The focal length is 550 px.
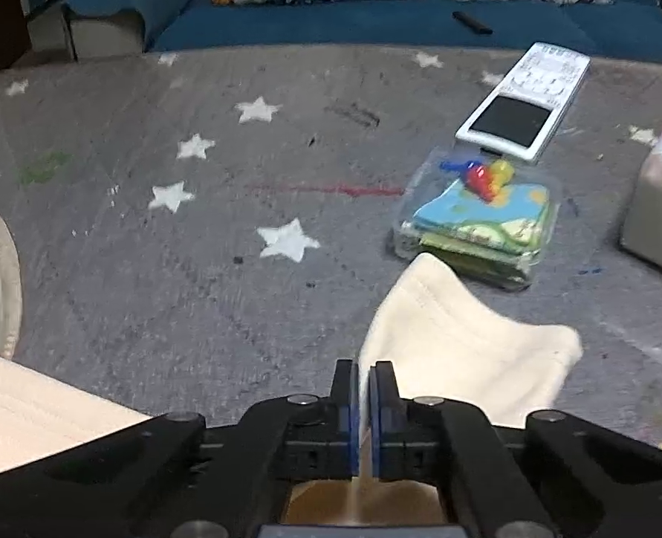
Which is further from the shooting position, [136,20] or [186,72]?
[136,20]

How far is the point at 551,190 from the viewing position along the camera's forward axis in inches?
9.58

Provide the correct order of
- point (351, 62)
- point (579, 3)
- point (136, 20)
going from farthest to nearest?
point (579, 3) → point (136, 20) → point (351, 62)

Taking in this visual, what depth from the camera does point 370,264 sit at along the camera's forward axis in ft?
0.780

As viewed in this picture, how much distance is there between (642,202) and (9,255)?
308mm

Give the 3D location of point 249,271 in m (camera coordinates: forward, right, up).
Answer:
(0.238, -0.035, -0.001)

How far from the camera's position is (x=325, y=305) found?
22.3 centimetres

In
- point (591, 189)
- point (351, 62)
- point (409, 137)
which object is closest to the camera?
point (591, 189)

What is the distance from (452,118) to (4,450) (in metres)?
0.293

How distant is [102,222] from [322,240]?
4.56 inches

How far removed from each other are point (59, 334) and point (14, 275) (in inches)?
2.19

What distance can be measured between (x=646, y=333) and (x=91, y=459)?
0.210 meters

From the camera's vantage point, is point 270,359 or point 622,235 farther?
point 622,235

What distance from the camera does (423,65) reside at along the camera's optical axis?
1.239 ft

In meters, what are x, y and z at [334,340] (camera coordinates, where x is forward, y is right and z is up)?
(0.211, 0.001, -0.027)

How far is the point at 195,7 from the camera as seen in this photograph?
1.394 meters

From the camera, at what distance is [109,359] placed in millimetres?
207

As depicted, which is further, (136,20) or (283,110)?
(136,20)

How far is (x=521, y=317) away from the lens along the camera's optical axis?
213 mm

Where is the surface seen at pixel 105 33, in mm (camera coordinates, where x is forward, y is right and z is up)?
(1149, -544, 549)

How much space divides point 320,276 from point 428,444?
0.147 metres

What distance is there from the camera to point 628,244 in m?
0.232

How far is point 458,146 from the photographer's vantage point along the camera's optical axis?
10.84 inches
